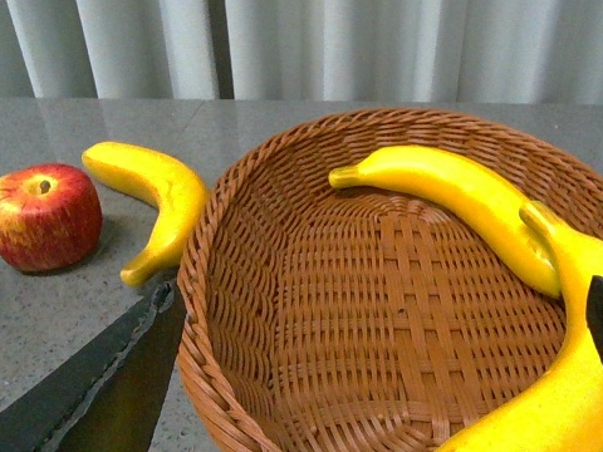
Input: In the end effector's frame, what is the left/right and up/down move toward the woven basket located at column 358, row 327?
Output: 0.8 cm right, then 14.4 cm down
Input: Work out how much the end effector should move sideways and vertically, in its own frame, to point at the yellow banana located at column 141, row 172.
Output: 15.7 cm left, then 12.1 cm down
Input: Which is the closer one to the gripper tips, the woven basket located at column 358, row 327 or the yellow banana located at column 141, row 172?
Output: woven basket
